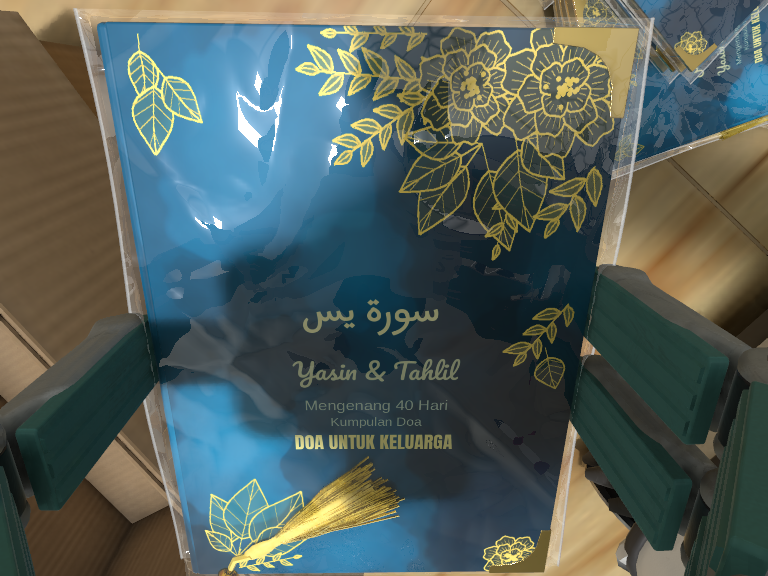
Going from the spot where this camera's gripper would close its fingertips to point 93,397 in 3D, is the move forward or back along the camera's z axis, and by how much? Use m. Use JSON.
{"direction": "back", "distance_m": 0.029}

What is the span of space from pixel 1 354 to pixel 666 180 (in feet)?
1.971

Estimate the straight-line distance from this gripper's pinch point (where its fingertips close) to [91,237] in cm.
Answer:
17.4

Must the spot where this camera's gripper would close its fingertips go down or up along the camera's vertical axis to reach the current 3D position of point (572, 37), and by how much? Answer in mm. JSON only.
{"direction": "up", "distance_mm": 67}

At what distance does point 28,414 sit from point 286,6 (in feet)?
1.159

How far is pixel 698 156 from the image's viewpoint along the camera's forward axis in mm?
408

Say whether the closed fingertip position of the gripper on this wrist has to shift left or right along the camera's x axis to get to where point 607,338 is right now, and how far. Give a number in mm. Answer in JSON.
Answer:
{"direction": "right", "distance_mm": 56}

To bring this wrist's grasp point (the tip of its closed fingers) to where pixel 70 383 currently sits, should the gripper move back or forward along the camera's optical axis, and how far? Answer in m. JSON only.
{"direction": "back", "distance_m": 0.032}

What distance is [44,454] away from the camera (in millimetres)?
87

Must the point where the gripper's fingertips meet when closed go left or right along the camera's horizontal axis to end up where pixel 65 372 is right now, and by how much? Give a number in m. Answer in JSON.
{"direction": "left", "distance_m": 0.060}

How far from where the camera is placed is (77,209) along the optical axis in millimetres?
233

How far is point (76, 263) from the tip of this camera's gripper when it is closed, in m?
0.162

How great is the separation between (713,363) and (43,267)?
23.1 centimetres

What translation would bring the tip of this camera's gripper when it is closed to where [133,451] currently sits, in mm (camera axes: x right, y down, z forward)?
(-101, 52, 79)

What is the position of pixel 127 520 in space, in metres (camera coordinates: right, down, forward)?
(-0.270, 0.244, 0.525)

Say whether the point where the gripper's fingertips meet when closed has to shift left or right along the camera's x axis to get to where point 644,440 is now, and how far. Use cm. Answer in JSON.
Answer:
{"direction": "right", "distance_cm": 5.8}

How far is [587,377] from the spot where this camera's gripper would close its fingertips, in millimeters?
56

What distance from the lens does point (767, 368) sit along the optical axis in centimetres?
7.9

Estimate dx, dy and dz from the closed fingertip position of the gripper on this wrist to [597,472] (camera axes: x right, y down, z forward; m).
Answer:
(0.197, 0.150, 0.322)

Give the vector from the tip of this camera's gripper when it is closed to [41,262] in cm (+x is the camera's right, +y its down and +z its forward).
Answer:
(-13.7, -2.7, 7.6)
